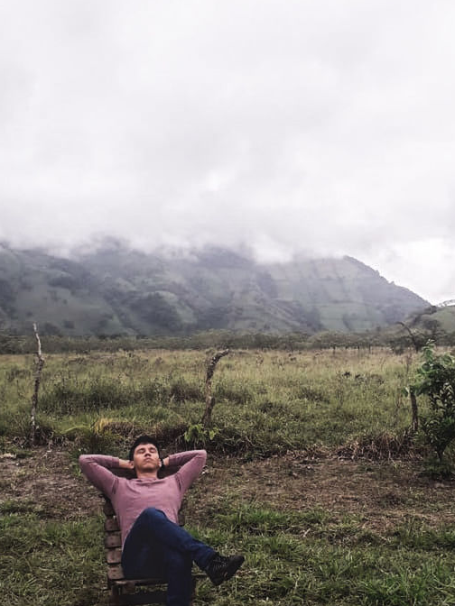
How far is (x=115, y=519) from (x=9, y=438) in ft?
26.2

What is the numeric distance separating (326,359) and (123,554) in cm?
2362

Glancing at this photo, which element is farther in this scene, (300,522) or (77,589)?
(300,522)

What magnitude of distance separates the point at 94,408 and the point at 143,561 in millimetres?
10101

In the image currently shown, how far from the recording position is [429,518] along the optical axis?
6.24 meters

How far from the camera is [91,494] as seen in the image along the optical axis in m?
7.96

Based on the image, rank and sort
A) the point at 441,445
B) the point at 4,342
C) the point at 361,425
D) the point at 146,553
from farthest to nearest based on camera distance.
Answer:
the point at 4,342, the point at 361,425, the point at 441,445, the point at 146,553

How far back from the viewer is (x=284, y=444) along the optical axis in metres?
9.95

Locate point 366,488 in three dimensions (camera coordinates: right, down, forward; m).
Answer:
(2.20, 2.96, 7.59)

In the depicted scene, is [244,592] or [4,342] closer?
[244,592]

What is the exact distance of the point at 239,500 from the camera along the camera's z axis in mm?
7316

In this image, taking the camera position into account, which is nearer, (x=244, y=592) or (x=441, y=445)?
(x=244, y=592)

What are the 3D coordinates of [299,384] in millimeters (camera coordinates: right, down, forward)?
(2308, 2664, 15877)

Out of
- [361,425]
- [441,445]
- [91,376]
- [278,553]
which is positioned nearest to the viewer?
[278,553]

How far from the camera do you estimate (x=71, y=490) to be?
8.20 meters

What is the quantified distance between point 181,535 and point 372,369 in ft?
55.4

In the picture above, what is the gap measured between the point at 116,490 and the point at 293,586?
1.97m

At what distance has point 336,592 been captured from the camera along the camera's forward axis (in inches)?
176

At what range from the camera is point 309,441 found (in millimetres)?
10074

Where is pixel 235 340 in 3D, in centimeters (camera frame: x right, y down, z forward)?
(87, 422, 5403)

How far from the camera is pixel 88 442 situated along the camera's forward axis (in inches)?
421

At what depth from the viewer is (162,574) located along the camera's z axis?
13.4ft

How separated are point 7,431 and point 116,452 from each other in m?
3.34
